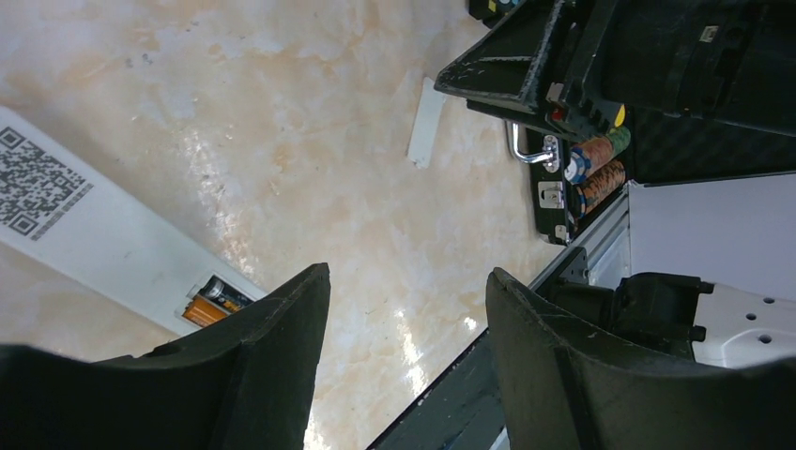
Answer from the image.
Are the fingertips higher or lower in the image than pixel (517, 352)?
higher
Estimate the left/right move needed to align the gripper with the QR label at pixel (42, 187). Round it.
left: 12 centimeters
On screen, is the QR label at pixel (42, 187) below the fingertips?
no
